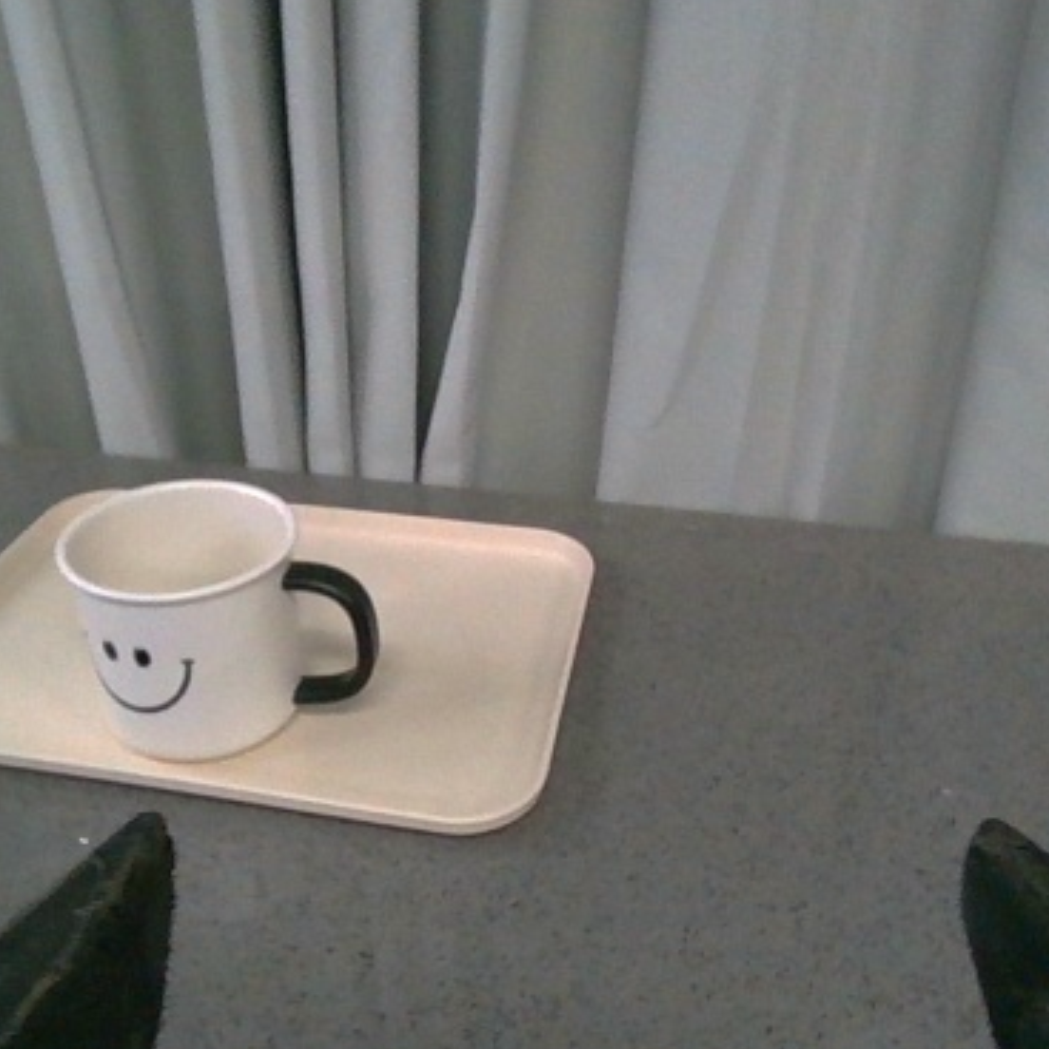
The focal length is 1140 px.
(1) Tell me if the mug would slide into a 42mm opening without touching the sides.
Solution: no
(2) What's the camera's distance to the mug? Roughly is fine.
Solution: approx. 447mm
